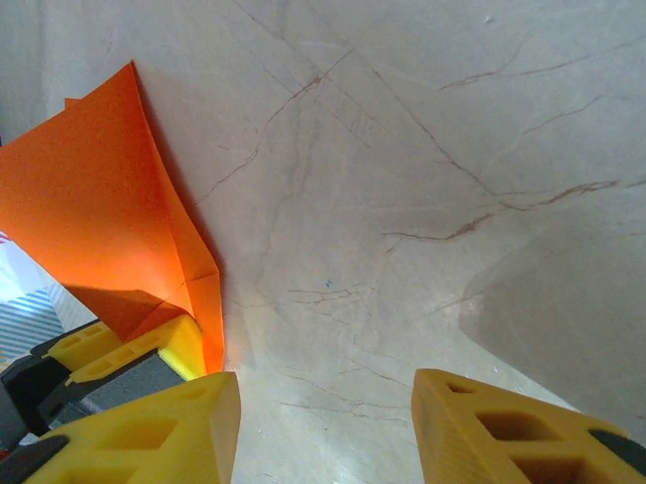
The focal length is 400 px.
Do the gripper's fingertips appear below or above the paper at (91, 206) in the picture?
The gripper's fingertips appear below the paper at (91, 206) in the picture.
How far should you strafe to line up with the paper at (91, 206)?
10.3 centimetres to the left.
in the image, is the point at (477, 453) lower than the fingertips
Yes.
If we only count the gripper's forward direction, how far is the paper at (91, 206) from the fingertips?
Close to 9.7 centimetres.
